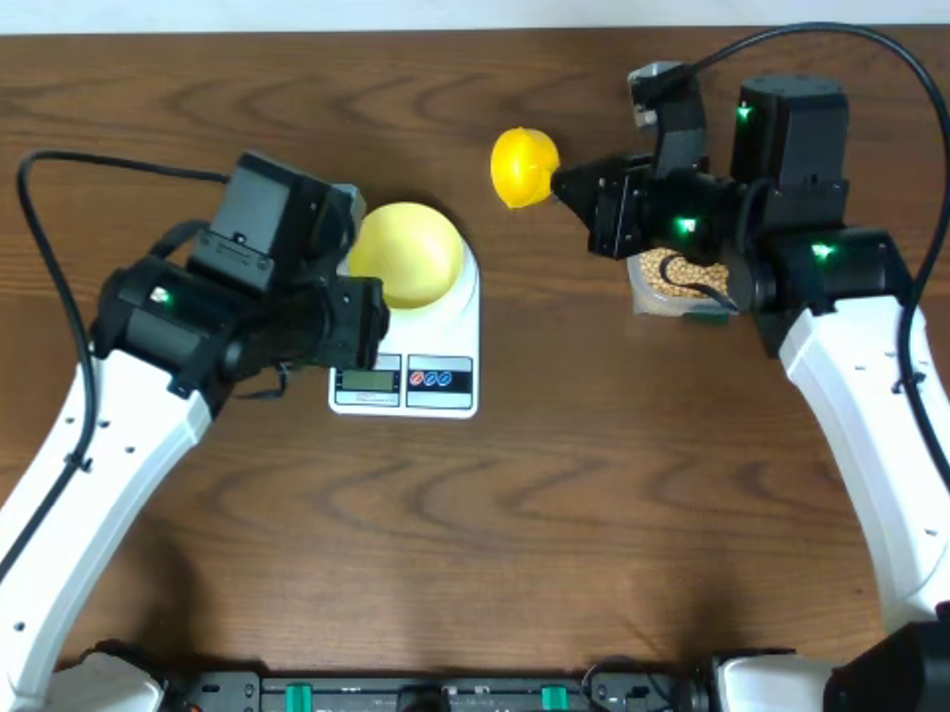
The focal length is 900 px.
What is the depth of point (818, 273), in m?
0.509
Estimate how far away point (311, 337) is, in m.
0.603
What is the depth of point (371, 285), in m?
0.617
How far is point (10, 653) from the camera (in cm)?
39.9
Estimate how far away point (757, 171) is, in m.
0.566
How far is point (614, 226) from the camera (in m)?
0.641
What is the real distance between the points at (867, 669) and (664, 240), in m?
0.313
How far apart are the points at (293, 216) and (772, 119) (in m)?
0.296
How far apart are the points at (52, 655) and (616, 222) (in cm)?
45.7
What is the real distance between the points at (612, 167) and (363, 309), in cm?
21.9
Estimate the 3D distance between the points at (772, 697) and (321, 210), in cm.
43.7
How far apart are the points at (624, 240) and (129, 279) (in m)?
0.360
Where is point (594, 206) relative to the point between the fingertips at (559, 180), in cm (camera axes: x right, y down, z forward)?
2.3, 2.4, -2.0
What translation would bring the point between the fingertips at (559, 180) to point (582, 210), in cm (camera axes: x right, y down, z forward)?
1.2, 2.8, -2.6
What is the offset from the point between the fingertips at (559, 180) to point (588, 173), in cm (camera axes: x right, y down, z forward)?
1.4, 0.1, -3.9
